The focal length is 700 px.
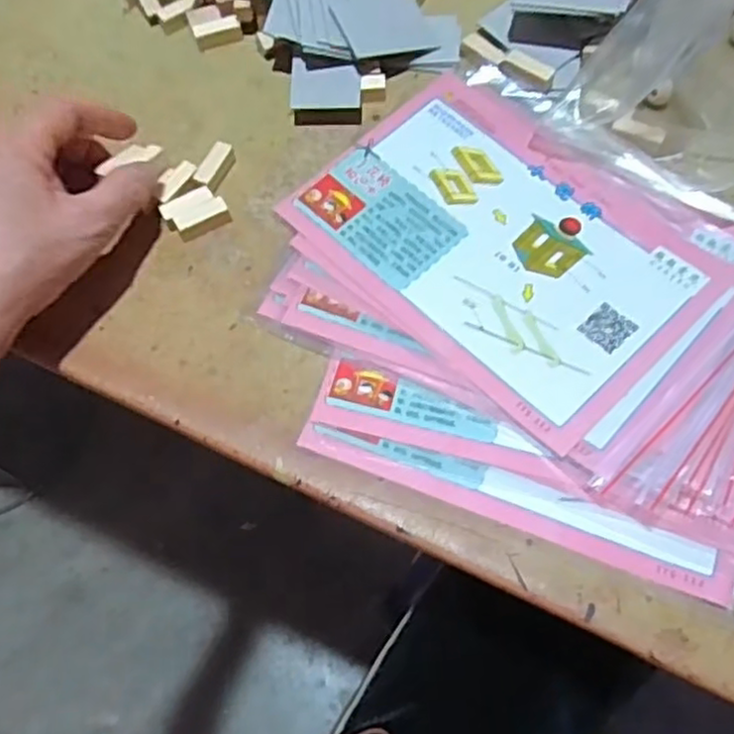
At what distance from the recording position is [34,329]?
0.374m

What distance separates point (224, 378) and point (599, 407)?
0.191 meters

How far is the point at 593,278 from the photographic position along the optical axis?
37.4 centimetres

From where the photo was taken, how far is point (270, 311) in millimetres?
380

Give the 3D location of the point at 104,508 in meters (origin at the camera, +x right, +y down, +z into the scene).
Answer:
(-0.421, 0.229, 1.114)

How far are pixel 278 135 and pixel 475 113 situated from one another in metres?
0.118

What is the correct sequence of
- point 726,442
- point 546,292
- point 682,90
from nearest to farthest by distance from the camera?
point 726,442 < point 546,292 < point 682,90

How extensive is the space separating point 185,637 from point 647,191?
92.0 centimetres

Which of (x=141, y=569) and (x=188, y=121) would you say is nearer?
(x=188, y=121)

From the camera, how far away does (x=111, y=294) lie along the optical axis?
0.388 metres

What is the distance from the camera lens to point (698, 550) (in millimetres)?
311

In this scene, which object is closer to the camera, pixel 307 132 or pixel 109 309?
pixel 109 309

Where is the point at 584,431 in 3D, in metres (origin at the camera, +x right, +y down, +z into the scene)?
(0.106, 0.032, 0.336)

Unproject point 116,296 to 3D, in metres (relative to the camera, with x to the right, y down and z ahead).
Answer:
(-0.136, -0.037, 0.388)

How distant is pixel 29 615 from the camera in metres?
1.027

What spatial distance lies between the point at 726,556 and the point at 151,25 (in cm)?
45.8

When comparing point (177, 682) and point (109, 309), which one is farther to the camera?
point (177, 682)

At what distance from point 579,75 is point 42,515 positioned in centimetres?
103.0

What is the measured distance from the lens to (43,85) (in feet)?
1.527

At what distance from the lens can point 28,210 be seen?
0.337m

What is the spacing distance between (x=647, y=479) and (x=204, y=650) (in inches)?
34.69

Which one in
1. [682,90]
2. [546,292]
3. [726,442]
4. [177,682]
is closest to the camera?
[726,442]

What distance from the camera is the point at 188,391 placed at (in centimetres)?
36.3
